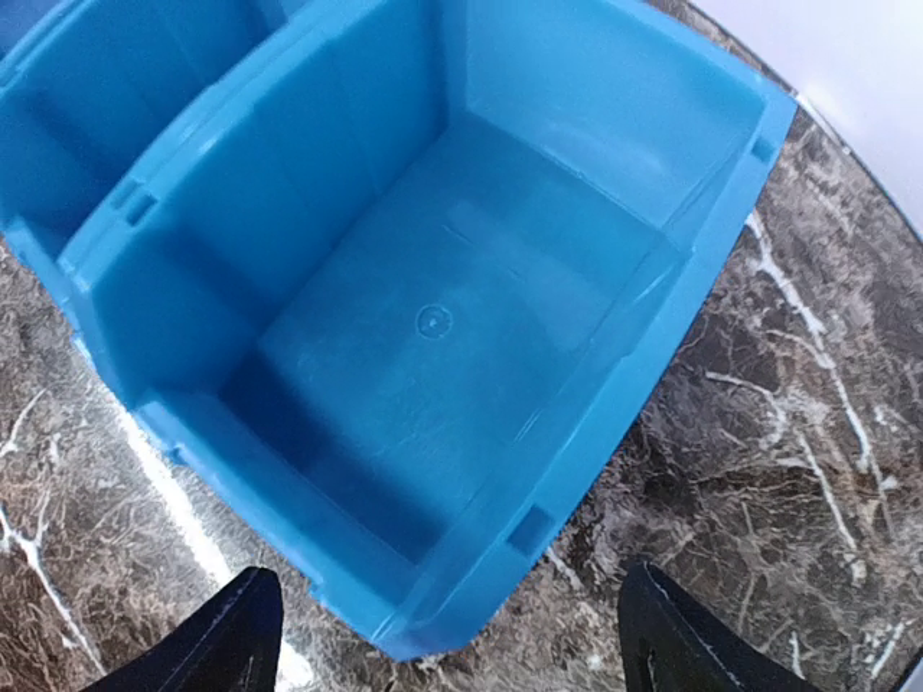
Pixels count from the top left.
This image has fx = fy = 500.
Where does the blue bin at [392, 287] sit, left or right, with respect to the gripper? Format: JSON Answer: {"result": "left"}
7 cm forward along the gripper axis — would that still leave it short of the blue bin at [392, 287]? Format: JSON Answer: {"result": true}
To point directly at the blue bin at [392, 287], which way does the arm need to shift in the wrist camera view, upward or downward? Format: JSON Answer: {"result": "up"}
